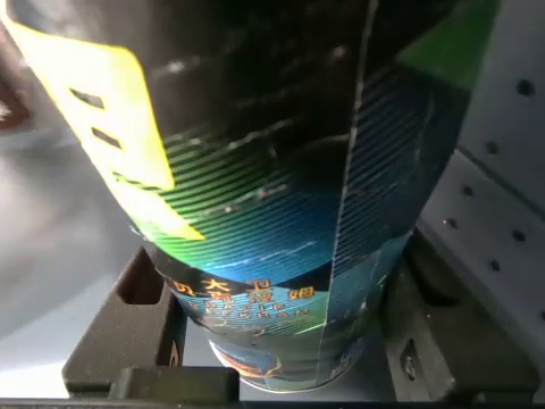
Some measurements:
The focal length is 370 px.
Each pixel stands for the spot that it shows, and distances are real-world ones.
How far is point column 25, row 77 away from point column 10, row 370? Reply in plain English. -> As the crow flies, point column 25, row 77 to point column 10, row 370 is 26.4 cm.
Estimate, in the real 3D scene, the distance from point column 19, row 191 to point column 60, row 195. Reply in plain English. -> distance from point column 19, row 191 to point column 60, row 195 is roughly 3.4 cm
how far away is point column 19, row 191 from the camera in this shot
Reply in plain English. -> The z-distance from the camera to point column 19, row 191 is 25.1 cm.
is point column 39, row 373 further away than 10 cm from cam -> yes
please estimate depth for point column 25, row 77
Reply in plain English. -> From where the picture was taken, point column 25, row 77 is about 32.5 cm away.
